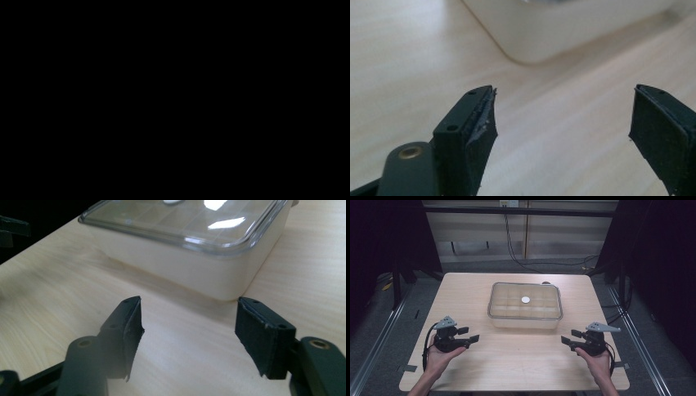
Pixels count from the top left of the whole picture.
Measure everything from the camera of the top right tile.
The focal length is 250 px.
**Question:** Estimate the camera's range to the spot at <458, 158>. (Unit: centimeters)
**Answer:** about 7.2 centimeters

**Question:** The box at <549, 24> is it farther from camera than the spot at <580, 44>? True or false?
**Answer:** false

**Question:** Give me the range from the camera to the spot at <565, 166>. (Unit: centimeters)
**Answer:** about 18.9 centimeters

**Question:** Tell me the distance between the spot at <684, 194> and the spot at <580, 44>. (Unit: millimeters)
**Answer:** about 207 millimeters

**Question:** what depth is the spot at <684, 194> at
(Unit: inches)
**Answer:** about 2.8 inches

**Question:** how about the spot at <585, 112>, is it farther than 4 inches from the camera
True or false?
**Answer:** true

